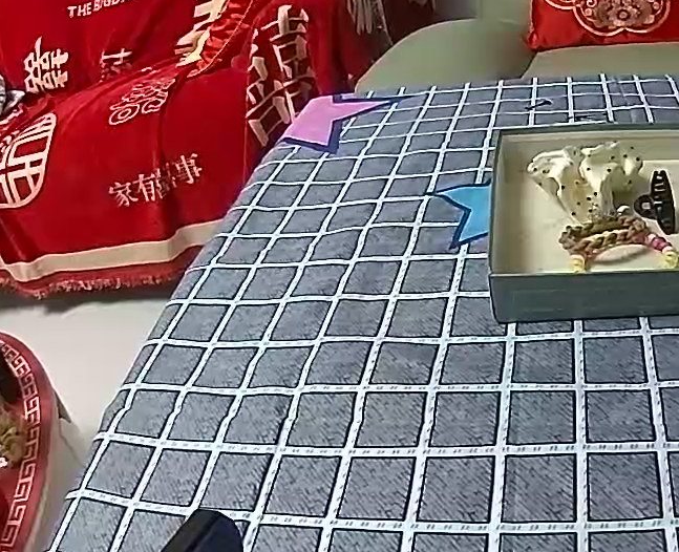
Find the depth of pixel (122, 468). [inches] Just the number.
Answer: 14.0
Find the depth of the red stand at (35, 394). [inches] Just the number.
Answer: 31.5
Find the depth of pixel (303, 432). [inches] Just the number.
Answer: 13.6
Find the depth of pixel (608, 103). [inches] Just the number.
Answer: 24.1
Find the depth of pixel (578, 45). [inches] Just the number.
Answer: 44.9
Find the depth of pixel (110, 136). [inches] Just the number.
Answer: 53.2
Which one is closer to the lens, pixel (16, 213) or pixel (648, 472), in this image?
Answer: pixel (648, 472)
